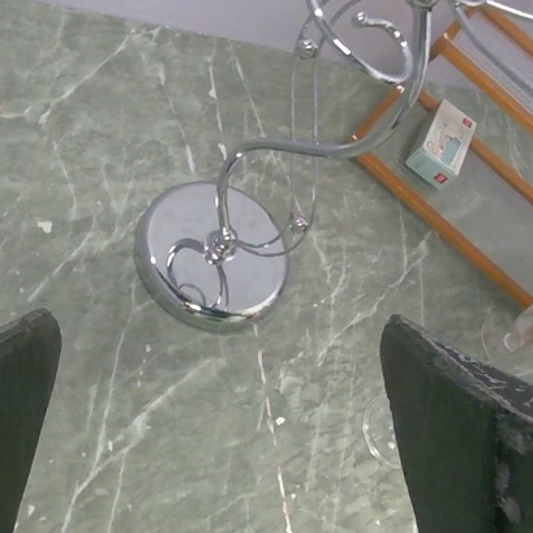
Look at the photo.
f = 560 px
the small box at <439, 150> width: 5.8 cm
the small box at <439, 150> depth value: 64.8 cm
